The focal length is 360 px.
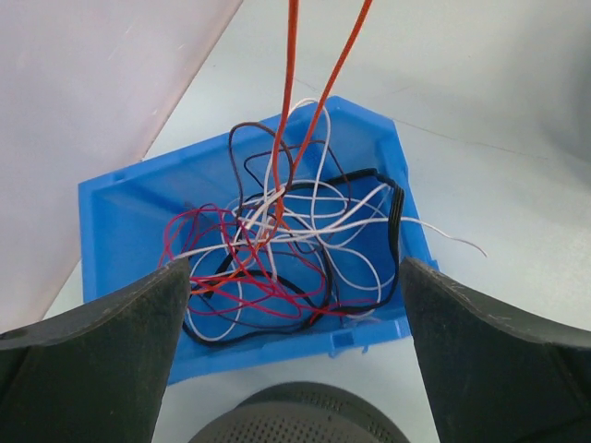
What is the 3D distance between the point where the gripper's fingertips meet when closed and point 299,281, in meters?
0.169

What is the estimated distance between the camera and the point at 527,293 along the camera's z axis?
10.67 inches

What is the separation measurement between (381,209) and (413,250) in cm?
6.9

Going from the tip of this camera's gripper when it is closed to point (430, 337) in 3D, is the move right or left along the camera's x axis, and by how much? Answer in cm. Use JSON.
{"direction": "right", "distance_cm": 4.6}

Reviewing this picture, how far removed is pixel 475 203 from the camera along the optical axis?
0.296m

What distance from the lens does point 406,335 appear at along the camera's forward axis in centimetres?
18.8

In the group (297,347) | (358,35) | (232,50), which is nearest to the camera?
(297,347)

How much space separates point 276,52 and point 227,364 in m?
0.319

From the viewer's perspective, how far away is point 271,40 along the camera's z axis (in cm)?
39.1

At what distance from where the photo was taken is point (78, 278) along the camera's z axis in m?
0.386

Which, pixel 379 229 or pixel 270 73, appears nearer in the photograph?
pixel 379 229

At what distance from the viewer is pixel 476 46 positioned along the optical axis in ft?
1.067

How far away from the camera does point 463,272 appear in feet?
0.941

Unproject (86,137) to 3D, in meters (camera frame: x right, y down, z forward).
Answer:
(-0.206, -0.079, 0.347)

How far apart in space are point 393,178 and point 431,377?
17.2 cm

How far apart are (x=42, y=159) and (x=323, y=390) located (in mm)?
317

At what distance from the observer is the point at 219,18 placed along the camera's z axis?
0.411m

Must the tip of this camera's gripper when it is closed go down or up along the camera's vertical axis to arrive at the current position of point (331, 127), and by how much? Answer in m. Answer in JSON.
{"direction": "up", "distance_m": 0.081}

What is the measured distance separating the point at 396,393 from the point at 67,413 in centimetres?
26.3

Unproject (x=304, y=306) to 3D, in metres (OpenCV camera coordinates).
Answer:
(0.006, 0.074, 0.302)

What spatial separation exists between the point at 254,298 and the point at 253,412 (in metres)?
0.101

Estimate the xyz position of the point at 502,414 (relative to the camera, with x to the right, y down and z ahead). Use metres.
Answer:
(0.045, 0.043, 0.077)

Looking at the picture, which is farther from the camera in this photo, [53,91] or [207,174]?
[53,91]

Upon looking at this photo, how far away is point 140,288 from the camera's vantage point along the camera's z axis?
10.9 cm

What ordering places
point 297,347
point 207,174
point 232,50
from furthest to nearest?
point 232,50 > point 207,174 > point 297,347

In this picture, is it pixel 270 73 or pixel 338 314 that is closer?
pixel 338 314

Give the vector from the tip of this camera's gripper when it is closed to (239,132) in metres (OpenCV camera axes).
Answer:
(-0.037, -0.077, 0.094)
